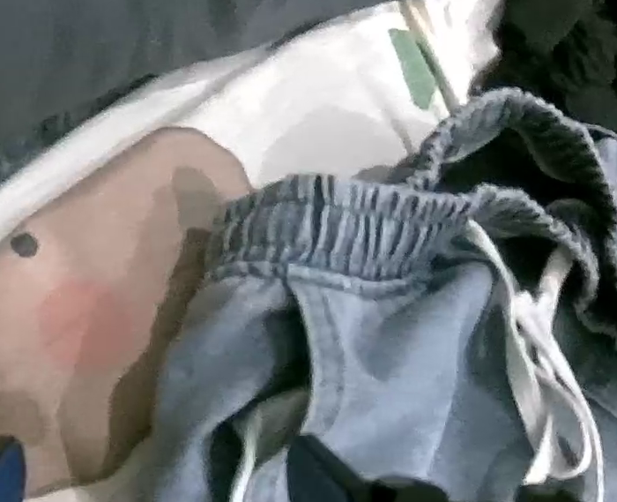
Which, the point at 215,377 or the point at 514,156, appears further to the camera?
the point at 514,156

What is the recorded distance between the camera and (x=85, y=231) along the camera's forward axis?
0.884 feet

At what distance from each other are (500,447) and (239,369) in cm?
13.7

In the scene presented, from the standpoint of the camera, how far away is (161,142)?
307 millimetres

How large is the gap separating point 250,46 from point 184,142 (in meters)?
0.075

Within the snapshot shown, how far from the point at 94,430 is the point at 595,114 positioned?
39.5 centimetres

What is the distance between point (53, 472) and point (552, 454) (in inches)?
8.43

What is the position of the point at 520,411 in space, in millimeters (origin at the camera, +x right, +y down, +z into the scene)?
(100, 72, 285)

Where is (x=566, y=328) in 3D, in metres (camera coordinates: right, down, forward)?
(0.145, 0.041, 0.344)

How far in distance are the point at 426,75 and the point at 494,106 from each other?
12.5 centimetres

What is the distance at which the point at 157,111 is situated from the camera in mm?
316

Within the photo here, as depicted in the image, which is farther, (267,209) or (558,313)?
(558,313)

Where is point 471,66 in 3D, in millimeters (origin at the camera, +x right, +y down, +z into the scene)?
(122, -132, 455)

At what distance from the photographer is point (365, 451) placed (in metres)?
0.225

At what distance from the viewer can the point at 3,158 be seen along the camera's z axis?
0.278 m

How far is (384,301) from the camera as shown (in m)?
0.254

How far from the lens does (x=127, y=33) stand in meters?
0.249

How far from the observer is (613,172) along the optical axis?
367mm

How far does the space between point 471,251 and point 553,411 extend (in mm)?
82

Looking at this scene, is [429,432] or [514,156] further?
[514,156]

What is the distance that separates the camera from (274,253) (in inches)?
9.47
